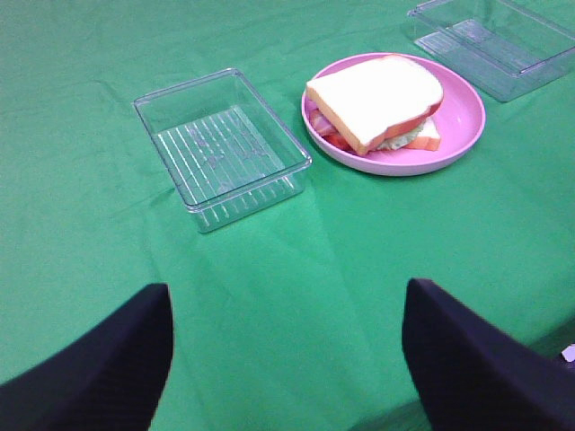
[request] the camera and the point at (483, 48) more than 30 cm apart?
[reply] Yes
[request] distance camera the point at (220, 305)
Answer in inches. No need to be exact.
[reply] Roughly 16 in
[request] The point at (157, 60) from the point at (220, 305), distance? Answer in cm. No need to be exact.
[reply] Roughly 41 cm
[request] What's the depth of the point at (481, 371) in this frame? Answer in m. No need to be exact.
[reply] Roughly 0.08 m
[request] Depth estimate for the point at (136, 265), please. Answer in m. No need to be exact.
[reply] Roughly 0.42 m
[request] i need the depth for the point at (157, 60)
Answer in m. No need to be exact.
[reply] Roughly 0.65 m
